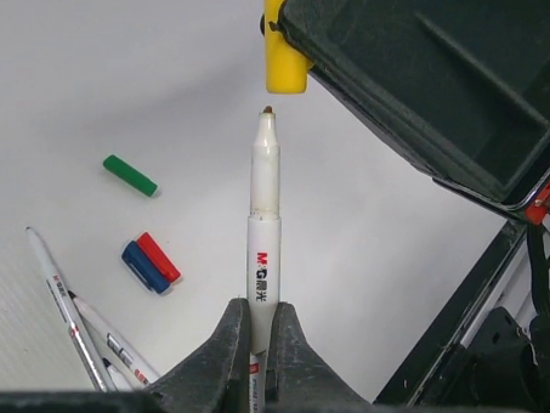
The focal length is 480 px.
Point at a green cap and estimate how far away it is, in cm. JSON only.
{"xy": [130, 175], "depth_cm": 35.8}
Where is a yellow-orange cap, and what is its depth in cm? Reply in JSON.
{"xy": [287, 71], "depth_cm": 12.0}
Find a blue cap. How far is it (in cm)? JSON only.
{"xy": [142, 267], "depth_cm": 33.4}
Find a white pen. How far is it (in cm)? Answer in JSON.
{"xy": [262, 207], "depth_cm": 13.5}
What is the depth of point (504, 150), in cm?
13.6
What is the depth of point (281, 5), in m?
0.11
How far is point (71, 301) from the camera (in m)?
0.31
